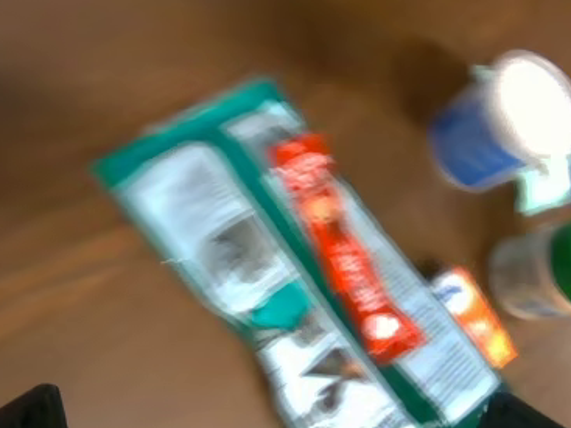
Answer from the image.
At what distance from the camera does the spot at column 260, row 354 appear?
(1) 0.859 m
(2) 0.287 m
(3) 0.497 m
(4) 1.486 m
(2) 0.287 m
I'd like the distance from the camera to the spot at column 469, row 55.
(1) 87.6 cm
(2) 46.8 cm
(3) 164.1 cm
(2) 46.8 cm
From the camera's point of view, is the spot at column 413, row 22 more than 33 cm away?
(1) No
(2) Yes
(2) Yes
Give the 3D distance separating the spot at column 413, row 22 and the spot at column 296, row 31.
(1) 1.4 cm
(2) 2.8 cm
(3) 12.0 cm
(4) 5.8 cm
(3) 12.0 cm
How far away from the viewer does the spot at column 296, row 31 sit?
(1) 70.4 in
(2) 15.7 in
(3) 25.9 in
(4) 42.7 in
(2) 15.7 in
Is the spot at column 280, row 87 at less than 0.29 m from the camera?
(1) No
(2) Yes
(1) No
